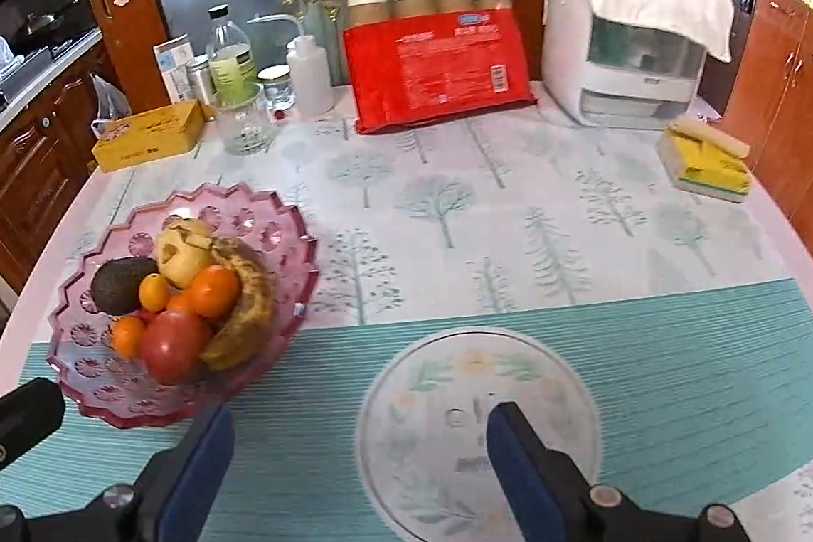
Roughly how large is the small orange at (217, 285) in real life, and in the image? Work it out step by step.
Real size ~ 4.7 cm
Edge pixels: (202, 316), (227, 266)
Size in pixels = sqrt((227 - 202)**2 + (316 - 266)**2) = 56 px
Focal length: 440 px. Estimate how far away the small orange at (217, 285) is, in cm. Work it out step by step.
Distance from the camera = focal length * real size / size in pixels = 440 * 4.7 / 56 = 36.9 cm
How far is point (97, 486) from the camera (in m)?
0.315
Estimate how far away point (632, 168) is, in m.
0.519
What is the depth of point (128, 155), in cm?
62.3
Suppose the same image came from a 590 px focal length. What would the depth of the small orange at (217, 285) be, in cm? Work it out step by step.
Distance from the camera = focal length * real size / size in pixels = 590 * 4.7 / 56 = 49.5 cm
